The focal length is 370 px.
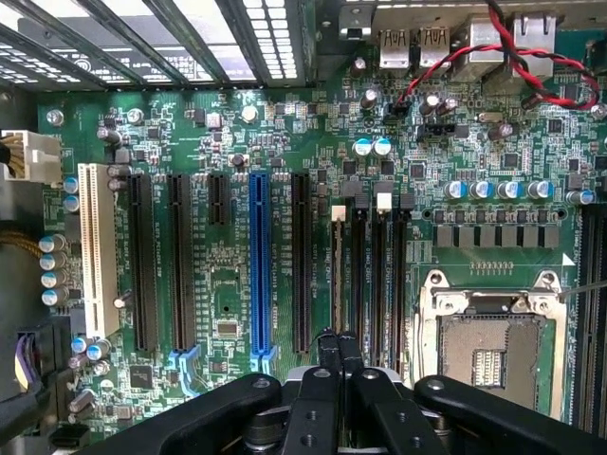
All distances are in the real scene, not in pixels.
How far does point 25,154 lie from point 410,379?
8.38 inches

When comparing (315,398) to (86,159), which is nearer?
(315,398)

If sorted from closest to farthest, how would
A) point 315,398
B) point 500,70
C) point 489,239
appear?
point 315,398
point 500,70
point 489,239

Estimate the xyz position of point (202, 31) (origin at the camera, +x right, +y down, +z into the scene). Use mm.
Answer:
(-34, -69, 127)

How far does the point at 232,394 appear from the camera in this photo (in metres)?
0.09

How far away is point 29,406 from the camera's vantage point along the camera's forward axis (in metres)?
0.14

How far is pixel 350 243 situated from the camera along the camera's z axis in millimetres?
187

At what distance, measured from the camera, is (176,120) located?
18.7 cm

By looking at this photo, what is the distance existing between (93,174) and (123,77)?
4.8cm

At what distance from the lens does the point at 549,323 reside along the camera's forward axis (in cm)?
18.7

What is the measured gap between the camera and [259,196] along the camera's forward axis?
0.18 m

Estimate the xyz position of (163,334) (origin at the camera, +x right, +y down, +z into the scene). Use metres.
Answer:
(-0.073, 0.054, 0.195)

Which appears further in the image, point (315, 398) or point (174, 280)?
point (174, 280)

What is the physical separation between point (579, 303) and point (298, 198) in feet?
0.49

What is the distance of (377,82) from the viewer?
7.14 inches

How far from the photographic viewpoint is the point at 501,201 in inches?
7.25

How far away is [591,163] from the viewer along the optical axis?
181 millimetres

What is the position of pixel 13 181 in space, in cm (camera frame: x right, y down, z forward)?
(-14.2, -2.5, 18.2)

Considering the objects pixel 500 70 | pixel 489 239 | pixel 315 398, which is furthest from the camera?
pixel 489 239

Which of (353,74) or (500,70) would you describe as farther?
(353,74)

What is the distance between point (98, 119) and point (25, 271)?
0.280 ft

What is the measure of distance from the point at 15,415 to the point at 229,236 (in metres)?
0.11

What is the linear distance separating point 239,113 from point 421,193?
0.10 m
